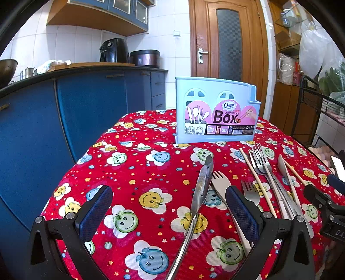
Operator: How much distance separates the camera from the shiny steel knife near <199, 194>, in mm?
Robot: 141 mm
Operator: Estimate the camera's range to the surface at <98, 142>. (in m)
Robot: 0.29 m
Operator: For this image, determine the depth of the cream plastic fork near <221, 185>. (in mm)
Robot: 157 mm
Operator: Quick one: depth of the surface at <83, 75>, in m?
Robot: 0.43 m
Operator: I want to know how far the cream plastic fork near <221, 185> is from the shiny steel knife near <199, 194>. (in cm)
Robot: 4 cm
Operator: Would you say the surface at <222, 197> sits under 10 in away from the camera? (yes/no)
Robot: yes
